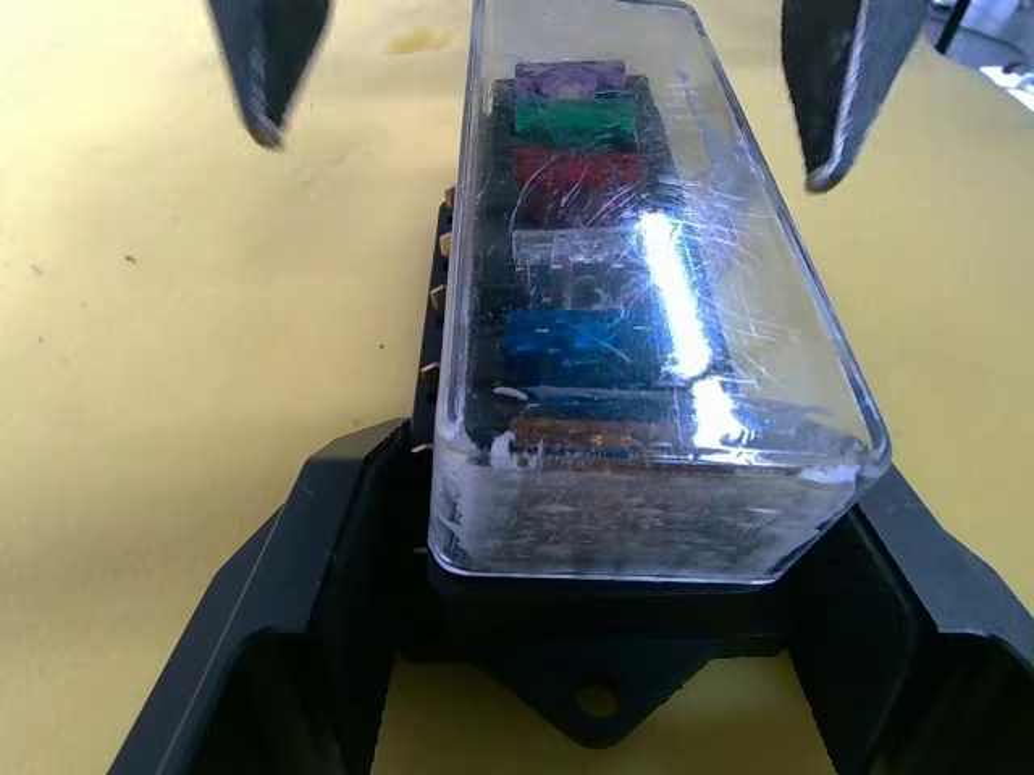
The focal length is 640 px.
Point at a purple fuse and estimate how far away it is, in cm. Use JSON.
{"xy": [551, 79], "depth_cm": 10.6}
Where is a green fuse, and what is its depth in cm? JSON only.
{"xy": [579, 125], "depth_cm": 9.7}
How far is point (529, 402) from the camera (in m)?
0.061
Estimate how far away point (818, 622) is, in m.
0.070
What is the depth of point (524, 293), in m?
0.072
